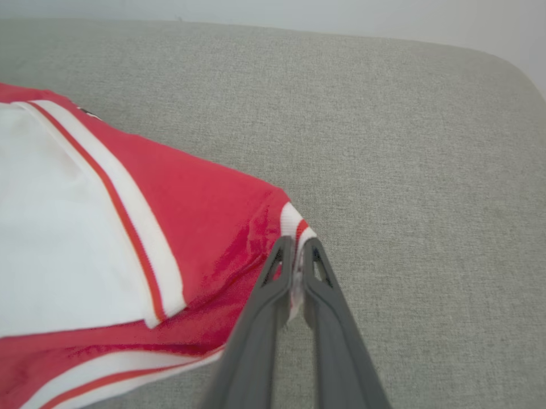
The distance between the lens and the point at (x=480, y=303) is 16 cm.
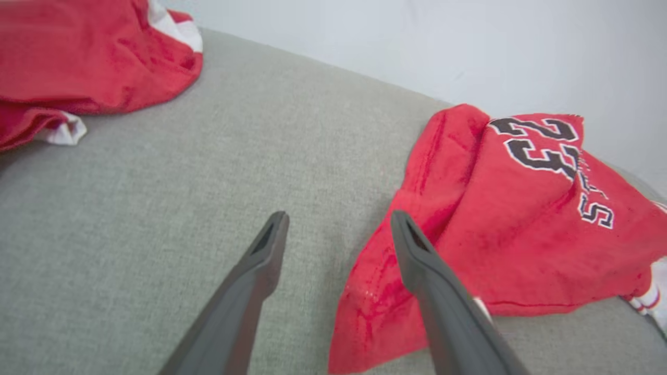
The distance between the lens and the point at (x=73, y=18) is 17 cm.
